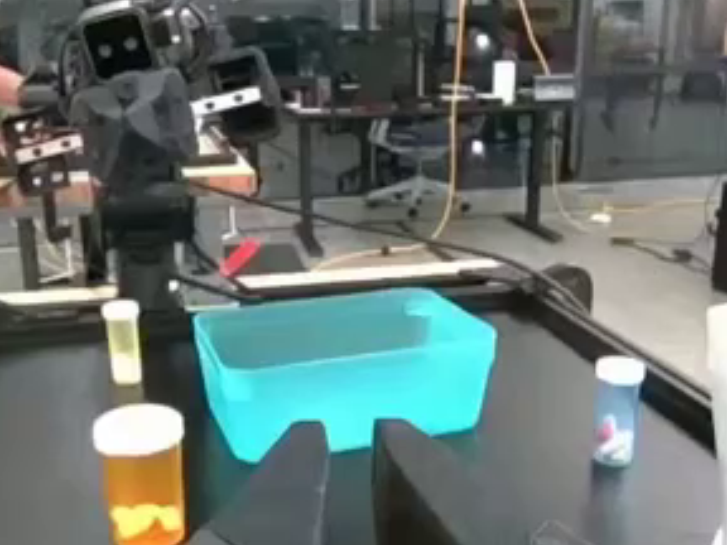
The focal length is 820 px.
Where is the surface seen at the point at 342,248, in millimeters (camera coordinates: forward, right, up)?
(3828, -108, 107)

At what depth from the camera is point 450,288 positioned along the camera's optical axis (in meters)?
0.837

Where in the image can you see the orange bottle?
(142,475)

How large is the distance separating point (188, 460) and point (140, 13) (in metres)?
0.304

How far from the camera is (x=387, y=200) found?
15.002 feet

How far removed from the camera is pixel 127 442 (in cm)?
39.0

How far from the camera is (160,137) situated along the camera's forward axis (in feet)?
1.724

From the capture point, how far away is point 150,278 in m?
0.730

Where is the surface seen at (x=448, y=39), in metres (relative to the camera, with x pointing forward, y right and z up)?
(4.518, 0.434, 1.232)

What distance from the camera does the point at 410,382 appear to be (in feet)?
1.710

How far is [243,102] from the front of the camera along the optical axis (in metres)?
0.559

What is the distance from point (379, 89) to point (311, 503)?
4.115 metres

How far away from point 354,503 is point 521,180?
452.4 cm

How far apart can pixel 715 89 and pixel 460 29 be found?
5.696 feet

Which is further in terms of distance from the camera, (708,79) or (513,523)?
(708,79)

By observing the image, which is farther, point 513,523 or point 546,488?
point 546,488

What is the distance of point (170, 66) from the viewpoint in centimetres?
54.9

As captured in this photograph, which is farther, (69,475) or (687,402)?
(687,402)
